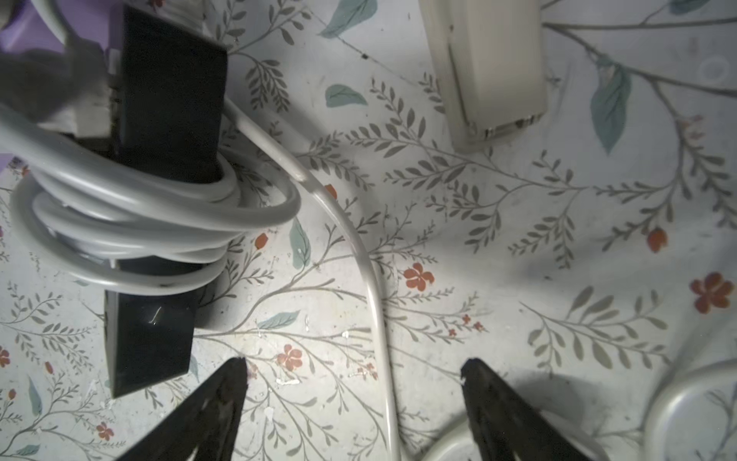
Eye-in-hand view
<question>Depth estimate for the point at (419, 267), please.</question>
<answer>13.8 cm.</answer>
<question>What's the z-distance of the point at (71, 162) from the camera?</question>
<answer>7.6 cm.</answer>
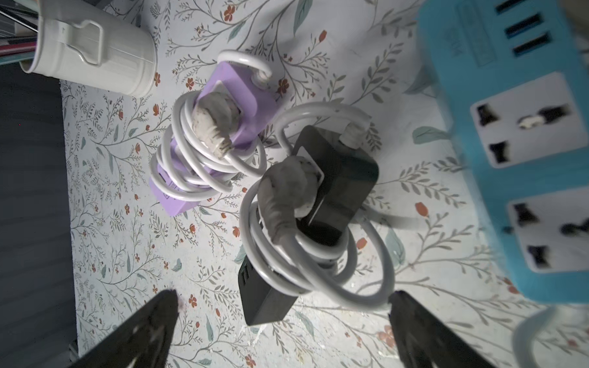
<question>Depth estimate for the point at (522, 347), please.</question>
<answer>13.9 cm.</answer>
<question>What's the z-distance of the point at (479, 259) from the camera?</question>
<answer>14.6 cm.</answer>
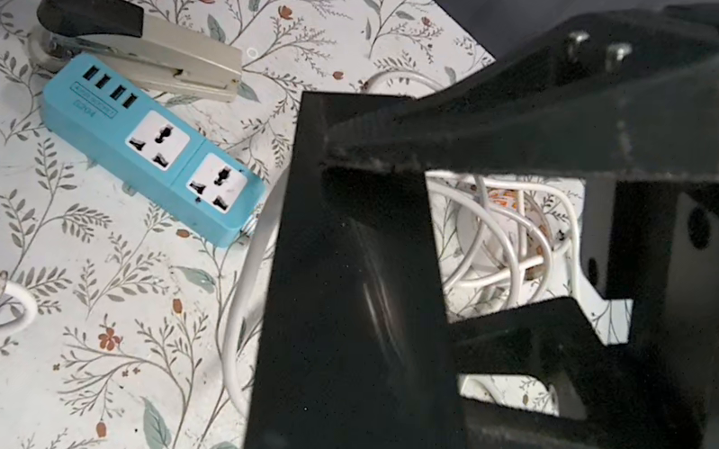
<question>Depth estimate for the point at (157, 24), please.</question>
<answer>43.0 cm.</answer>
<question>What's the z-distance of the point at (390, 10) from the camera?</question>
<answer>62.0 cm.</answer>
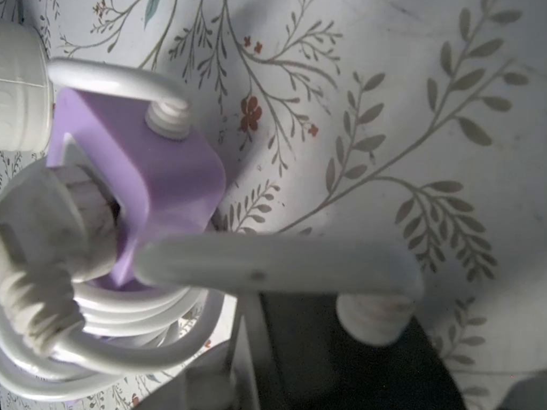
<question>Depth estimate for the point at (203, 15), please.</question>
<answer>16.2 cm.</answer>
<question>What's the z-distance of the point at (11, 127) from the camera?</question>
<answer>28.9 cm.</answer>
